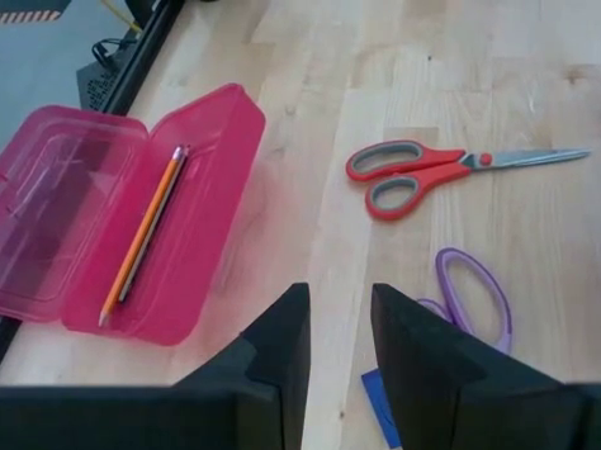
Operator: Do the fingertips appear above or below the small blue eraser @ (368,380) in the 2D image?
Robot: above
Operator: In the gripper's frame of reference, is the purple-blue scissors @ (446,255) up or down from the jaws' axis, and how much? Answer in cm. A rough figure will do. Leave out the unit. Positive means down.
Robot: 7
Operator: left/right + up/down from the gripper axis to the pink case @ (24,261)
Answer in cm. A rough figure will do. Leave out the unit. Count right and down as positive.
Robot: (-27, 10)
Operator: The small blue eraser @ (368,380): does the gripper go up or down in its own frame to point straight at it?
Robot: down
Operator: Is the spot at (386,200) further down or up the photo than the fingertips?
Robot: up
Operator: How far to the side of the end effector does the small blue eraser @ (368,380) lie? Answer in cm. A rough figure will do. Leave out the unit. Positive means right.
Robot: 3
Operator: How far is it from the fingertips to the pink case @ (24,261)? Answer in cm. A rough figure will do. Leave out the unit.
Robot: 38
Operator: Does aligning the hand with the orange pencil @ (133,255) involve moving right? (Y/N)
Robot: N
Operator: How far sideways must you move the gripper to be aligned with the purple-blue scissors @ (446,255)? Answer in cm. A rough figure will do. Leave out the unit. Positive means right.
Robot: 10
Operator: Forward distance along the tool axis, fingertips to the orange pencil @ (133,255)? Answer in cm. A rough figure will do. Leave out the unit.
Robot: 23
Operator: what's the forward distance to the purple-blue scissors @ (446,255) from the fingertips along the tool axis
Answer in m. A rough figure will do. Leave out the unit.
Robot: 0.19
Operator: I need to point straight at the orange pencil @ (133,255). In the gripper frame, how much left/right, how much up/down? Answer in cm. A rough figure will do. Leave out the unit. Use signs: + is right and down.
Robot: (-16, 9)
